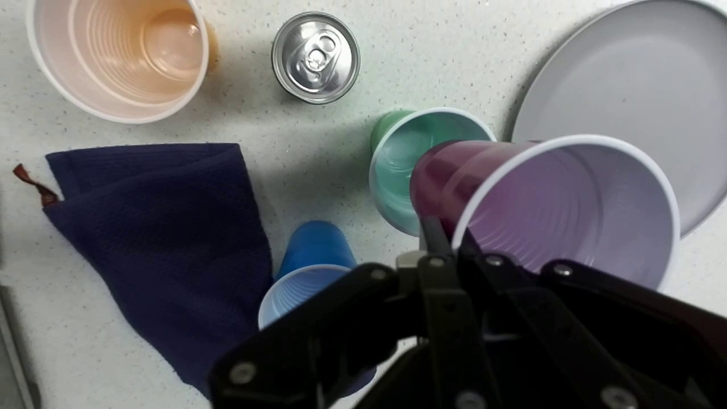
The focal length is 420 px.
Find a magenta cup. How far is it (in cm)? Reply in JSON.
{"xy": [564, 197], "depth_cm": 20.9}
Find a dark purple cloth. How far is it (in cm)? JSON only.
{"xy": [157, 216], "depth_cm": 36.4}
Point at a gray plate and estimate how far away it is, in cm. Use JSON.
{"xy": [629, 86], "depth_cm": 39.5}
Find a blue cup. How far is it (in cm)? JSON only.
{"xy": [316, 245], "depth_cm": 33.7}
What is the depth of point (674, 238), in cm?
16.2
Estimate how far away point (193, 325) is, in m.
0.387
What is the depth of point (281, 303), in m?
0.316
